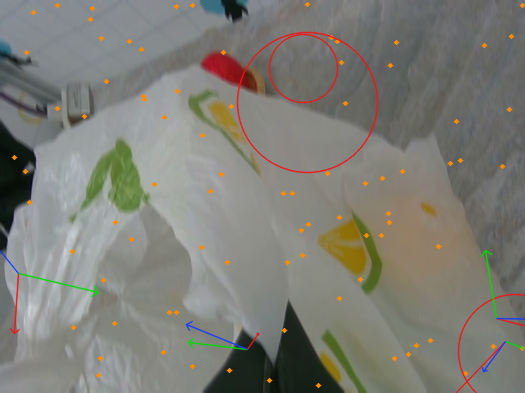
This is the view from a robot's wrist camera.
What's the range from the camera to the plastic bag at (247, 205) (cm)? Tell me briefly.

Roughly 9.7 centimeters.

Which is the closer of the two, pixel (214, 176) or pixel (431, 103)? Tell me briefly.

Pixel (214, 176) is closer.

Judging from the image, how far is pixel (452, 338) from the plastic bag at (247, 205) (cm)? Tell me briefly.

Straight line: 20.6 centimeters.

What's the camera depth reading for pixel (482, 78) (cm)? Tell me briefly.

Pixel (482, 78) sits about 29.1 centimeters away.

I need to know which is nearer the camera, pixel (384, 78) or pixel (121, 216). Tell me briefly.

Closer: pixel (121, 216)

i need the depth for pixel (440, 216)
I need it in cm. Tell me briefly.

Estimated at 25.2 centimeters.

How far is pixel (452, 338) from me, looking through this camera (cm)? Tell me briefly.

22.0 centimeters.

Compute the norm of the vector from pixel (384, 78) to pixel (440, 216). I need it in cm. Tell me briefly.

Roughly 17.1 centimeters.

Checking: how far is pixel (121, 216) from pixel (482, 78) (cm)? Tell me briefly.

About 32.5 centimeters.

